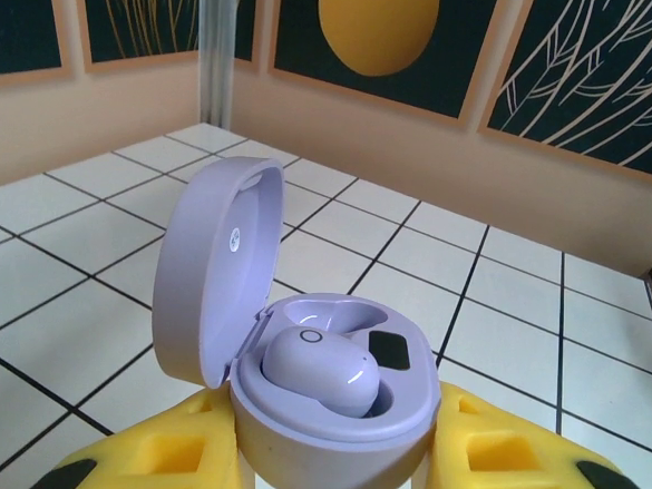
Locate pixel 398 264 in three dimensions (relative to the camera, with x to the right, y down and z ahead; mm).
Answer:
(81, 23, 492)

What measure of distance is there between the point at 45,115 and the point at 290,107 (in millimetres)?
361

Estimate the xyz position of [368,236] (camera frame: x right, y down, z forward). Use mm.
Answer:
(51, -9, 531)

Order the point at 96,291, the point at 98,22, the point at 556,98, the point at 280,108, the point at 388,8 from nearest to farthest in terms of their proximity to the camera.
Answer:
the point at 96,291
the point at 98,22
the point at 556,98
the point at 388,8
the point at 280,108

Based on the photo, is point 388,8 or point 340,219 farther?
point 388,8

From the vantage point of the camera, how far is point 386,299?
43.6cm

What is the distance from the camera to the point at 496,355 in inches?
15.51

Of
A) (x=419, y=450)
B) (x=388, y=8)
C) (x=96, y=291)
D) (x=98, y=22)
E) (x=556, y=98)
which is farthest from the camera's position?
(x=388, y=8)

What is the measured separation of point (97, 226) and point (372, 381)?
0.453m

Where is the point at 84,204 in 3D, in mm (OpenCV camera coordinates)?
(-268, -44, 484)

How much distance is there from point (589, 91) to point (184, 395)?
1.920ft

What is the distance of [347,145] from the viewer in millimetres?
726

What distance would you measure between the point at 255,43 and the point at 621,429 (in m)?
0.698

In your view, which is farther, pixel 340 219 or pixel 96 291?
pixel 340 219

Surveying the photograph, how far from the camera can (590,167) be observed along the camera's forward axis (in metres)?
0.595

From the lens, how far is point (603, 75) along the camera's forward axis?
548mm

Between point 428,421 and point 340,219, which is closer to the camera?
point 428,421

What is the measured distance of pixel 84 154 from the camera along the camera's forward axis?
23.12 inches

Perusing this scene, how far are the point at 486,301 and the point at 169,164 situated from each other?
0.441 meters

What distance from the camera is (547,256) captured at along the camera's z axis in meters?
0.568

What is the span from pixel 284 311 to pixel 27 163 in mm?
552

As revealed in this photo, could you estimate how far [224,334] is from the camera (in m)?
0.088

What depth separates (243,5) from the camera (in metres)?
0.702
